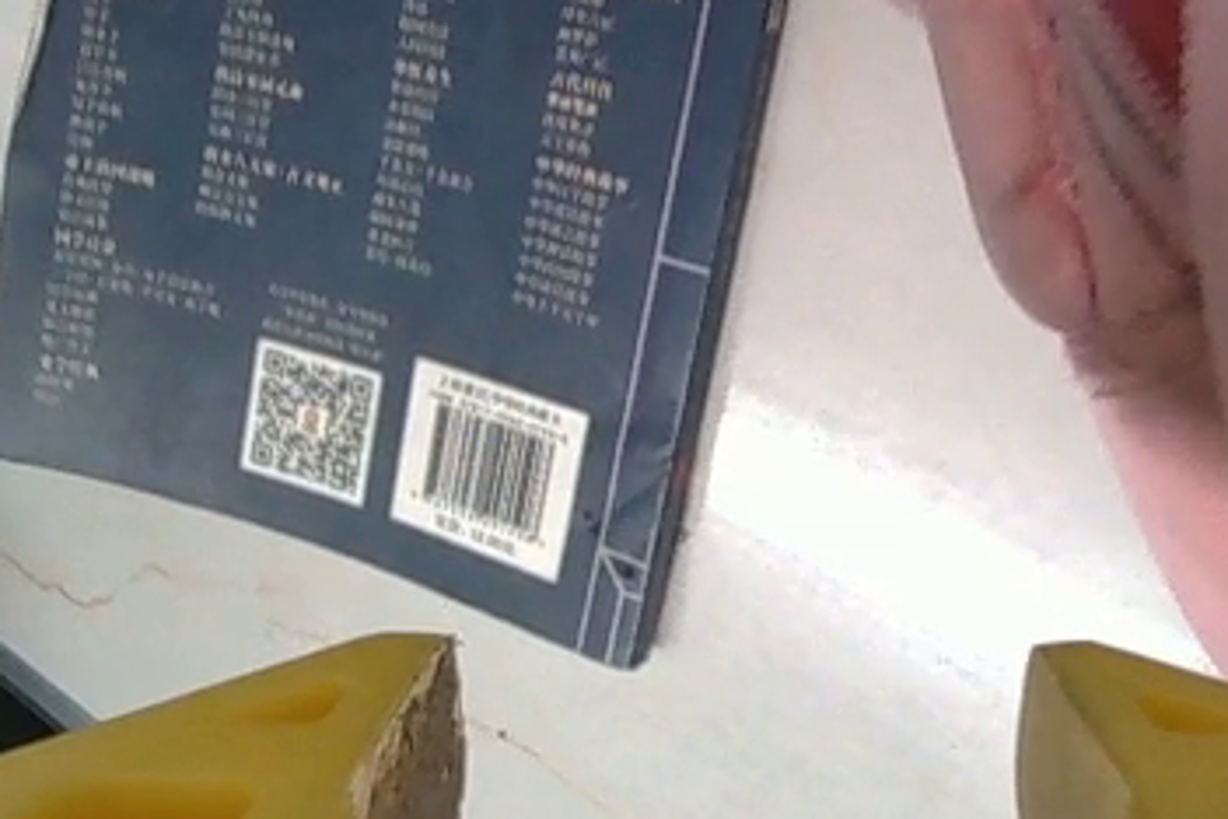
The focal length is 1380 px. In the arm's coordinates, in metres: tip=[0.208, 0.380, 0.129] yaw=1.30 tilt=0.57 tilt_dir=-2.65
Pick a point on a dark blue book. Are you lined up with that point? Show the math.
Dark blue book: pixel (432, 5)
Where the gripper would land: (1054, 402)
Error right in the image ≈ -0.099 m
Error up in the image ≈ 0.059 m
Image right, in the arm's axes = (cos(yaw), sin(yaw)) = (cos(1.30), sin(1.30)) = (0.267, 0.964)
Image up, in the arm's axes = (-sin(yaw), cos(yaw)) = (-0.964, 0.267)
Move = error right * image right + error up * image up = -0.099 * (0.267, 0.964) + 0.059 * (-0.964, 0.267) = (-0.083, -0.080) m
New position = tip + move = (0.208, 0.380) + (-0.083, -0.080) = (0.125, 0.300) m
Length of the move = sqrt((-0.083)^2 + (-0.080)^2) = 0.115 m
Lined up (within 0.02 m)? 0.115 >= 0.02, so no
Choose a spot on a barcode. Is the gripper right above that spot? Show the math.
Barcode: pixel (498, 467)
Where the gripper would land: (1054, 402)
Error right in the image ≈ -0.091 m
Error up in the image ≈ -0.019 m
Image right, in the arm's axes = (cos(yaw), sin(yaw)) = (cos(1.30), sin(1.30)) = (0.267, 0.964)
Image up, in the arm's axes = (-sin(yaw), cos(yaw)) = (-0.964, 0.267)
Move = error right * image right + error up * image up = -0.091 * (0.267, 0.964) + (-0.019) * (-0.964, 0.267) = (-0.006, -0.093) m
New position = tip + move = (0.208, 0.380) + (-0.006, -0.093) = (0.202, 0.287) m
Length of the move = sqrt((-0.006)^2 + (-0.093)^2) = 0.093 m
Lined up (within 0.02 m)? 0.093 >= 0.02, so no
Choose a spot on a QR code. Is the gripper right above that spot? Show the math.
QR code: pixel (313, 414)
Where the gripper would land: (1054, 402)
Error right in the image ≈ -0.127 m
Error up in the image ≈ -0.013 m
Image right, in the arm's axes = (cos(yaw), sin(yaw)) = (cos(1.30), sin(1.30)) = (0.267, 0.964)
Image up, in the arm's axes = (-sin(yaw), cos(yaw)) = (-0.964, 0.267)
Move = error right * image right + error up * image up = -0.127 * (0.267, 0.964) + (-0.013) * (-0.964, 0.267) = (-0.021, -0.126) m
New position = tip + move = (0.208, 0.380) + (-0.021, -0.126) = (0.187, 0.254) m
Length of the move = sqrt((-0.021)^2 + (-0.126)^2) = 0.128 m
Lined up (within 0.02 m)? 0.128 >= 0.02, so no
